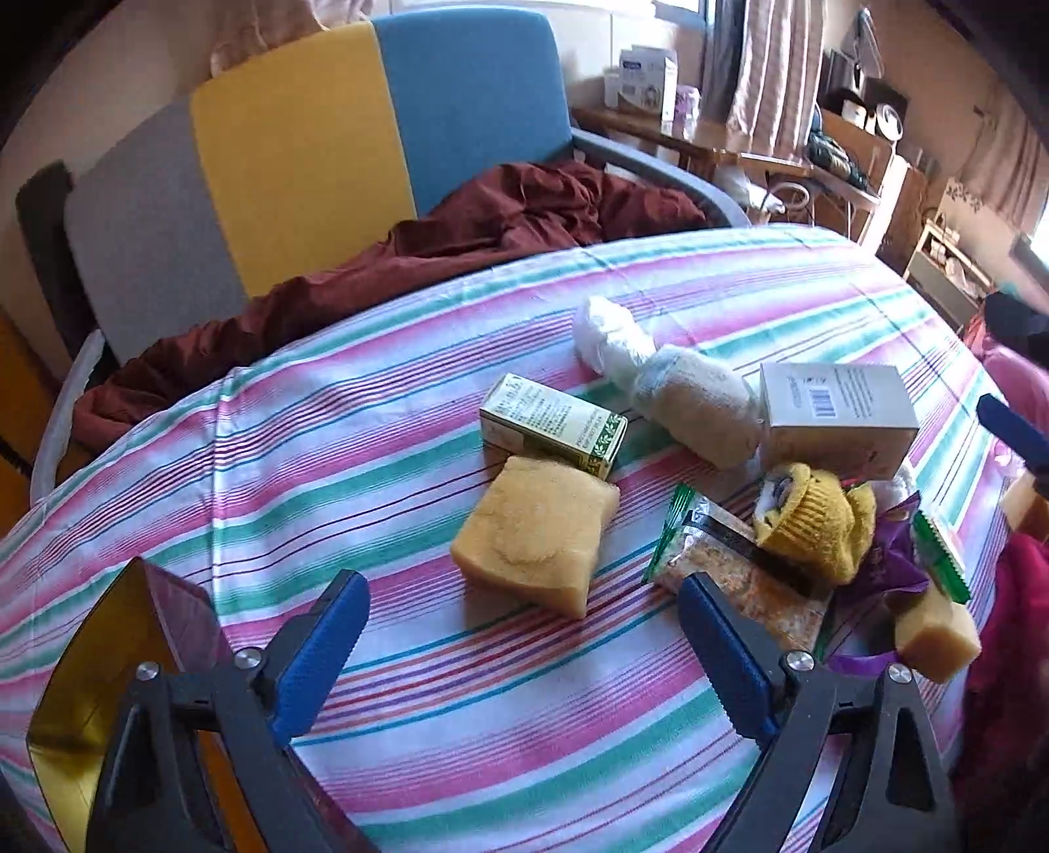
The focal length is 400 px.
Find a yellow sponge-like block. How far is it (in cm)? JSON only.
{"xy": [530, 540], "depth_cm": 16.4}
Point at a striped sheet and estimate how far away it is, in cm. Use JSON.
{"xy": [478, 721], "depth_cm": 14.9}
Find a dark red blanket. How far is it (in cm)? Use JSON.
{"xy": [515, 211], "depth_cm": 42.6}
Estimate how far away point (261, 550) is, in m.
0.199
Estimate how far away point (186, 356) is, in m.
0.309
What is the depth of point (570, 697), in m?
0.155
